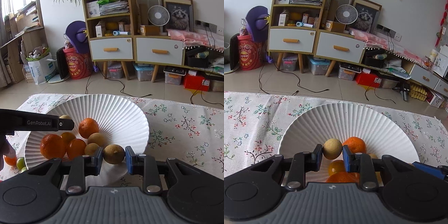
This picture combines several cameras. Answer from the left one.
The floral cloth seen at (195, 126) and the brown kiwi-like fruit seen at (114, 154) are 20.2 cm apart.
Pixel (58, 134) and pixel (93, 135) are 8.0 cm apart.
Pixel (137, 115) and pixel (206, 45) are 95.6 cm apart.
Pixel (131, 104) and pixel (161, 60) are 87.0 cm apart.
The distance from the camera to the brown kiwi-like fruit seen at (114, 154) is 12.9 cm.
Between the floral cloth seen at (195, 126) and pixel (161, 60), the object deeper in the scene is pixel (161, 60).
The depth of pixel (206, 45) exceeds that of pixel (136, 161) by 61.5 cm.
